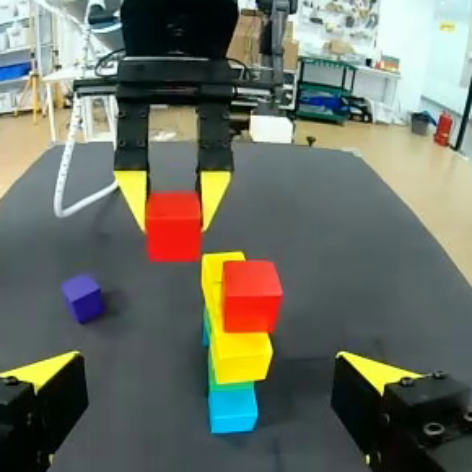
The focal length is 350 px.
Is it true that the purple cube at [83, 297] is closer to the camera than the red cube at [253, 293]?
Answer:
No.
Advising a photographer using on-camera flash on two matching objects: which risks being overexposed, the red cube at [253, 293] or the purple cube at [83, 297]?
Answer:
The red cube.
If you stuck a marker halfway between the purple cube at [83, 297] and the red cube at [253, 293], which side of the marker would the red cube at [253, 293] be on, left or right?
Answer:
Right.
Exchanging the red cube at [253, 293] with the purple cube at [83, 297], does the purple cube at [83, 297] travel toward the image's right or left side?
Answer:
Right.
